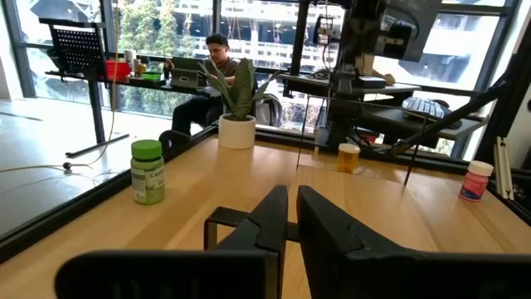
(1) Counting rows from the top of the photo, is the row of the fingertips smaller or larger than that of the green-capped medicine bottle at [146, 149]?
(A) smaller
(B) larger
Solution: B
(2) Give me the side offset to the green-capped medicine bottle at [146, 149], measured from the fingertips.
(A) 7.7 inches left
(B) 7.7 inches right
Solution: A
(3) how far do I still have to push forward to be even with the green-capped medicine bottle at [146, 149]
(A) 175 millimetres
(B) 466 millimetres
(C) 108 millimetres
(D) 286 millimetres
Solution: D
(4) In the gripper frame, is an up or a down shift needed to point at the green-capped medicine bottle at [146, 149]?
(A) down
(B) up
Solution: A
